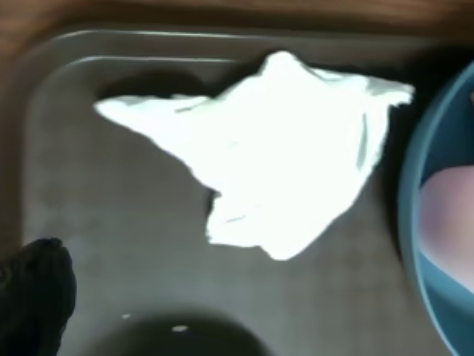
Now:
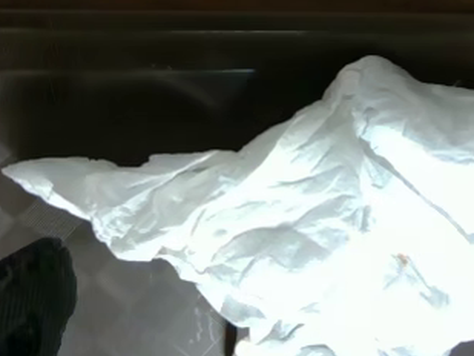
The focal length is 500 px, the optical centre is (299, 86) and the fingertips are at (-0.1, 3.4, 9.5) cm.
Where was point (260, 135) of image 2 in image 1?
[225, 90]
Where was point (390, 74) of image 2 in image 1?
[293, 61]
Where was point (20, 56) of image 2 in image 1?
[106, 47]
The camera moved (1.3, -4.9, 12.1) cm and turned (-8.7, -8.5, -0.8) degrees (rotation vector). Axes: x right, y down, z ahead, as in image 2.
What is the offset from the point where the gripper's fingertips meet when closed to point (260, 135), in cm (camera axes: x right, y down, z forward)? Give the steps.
In image 1: (225, 90)
Lens distortion: small
Without the rotation = (225, 90) rotated by (8.7, 8.5, 0.8) degrees = (300, 13)
Shift in y = 13 − 135 = -122 px
Pixels from centre = 13 − 86 = -73 px
Depth = (focal length × move down − pixels from centre × move ahead) ÷ shift = (500 × (-4.9) − (-73) × 12.1) ÷ (-122) = (-2450 − (-883.3)) ÷ (-122) = -1566.7 ÷ (-122) = 12.8 cm
Right of the camera = (x − centre x) × depth ÷ focal length = (260 − 299) × 12.8 ÷ 500 = -1.0 cm
Down from the camera = (y − centre y) × depth ÷ focal length = (135 − 86) × 12.8 ÷ 500 = 1.3 cm
Offset = (right, down, depth) − fingertips = (-1.0, 1.3, 12.8) − (-0.1, 3.4, 9.5) = (-0.9, -2.1, 3.3) cm
Would closing now pinch that exact spot? no
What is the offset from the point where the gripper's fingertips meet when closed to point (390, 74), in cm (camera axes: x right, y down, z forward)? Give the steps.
In image 1: (293, 61)
Lens distortion: small
Without the rotation = (293, 61) rotated by (8.7, 8.5, 0.8) degrees = (369, -17)
Shift in y = -17 − 74 = -91 px
Pixels from centre = -17 − 86 = -103 px
Depth = (focal length × move down − pixels from centre × move ahead) ÷ shift = (500 × (-4.9) − (-103) × 12.1) ÷ (-91) = (-2450 − (-1246.3)) ÷ (-91) = -1203.7 ÷ (-91) = 13.2 cm
Right of the camera = (x − centre x) × depth ÷ focal length = (390 − 299) × 13.2 ÷ 500 = 2.4 cm
Down from the camera = (y − centre y) × depth ÷ focal length = (74 − 86) × 13.2 ÷ 500 = -0.3 cm
Offset = (right, down, depth) − fingertips = (2.4, -0.3, 13.2) − (-0.1, 3.4, 9.5) = (2.5, -3.7, 3.7) cm
Would closing now pinch that exact spot? no
